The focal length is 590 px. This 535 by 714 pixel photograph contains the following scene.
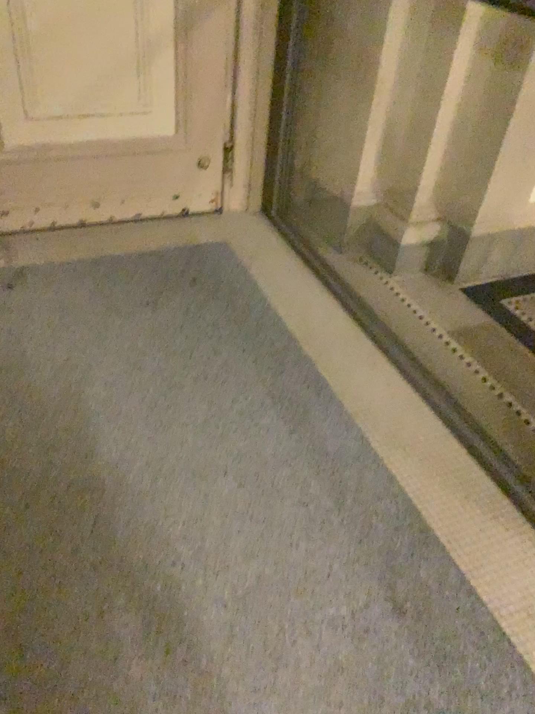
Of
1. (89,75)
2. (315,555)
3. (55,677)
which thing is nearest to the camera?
(55,677)

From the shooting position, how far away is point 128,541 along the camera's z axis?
4.81 ft

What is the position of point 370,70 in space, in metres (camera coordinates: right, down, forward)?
(0.40, -1.08, 2.29)

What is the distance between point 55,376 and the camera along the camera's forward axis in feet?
6.25

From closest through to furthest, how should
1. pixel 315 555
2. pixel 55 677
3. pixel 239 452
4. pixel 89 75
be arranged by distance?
pixel 55 677
pixel 315 555
pixel 239 452
pixel 89 75

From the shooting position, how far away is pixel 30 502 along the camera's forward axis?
1.53 meters

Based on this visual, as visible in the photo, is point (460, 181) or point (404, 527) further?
point (460, 181)

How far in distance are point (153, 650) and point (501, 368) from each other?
133 centimetres

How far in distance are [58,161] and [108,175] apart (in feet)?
0.70

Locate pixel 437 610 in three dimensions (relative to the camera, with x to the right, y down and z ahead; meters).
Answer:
(0.40, 0.61, 1.39)

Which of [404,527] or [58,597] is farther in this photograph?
[404,527]

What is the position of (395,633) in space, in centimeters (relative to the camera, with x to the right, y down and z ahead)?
(29, 64, 134)

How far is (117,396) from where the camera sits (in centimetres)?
186

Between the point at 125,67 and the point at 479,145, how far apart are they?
1.43 meters

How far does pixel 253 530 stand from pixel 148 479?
33 cm

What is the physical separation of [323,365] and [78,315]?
91 centimetres

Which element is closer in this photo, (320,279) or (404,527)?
(404,527)

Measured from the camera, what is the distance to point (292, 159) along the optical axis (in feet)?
9.14

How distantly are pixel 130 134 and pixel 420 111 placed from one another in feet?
3.95

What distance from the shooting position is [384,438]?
1.82 m

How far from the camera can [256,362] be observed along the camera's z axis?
204 cm

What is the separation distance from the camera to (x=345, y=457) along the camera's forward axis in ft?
5.72

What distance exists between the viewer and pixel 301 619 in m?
1.35
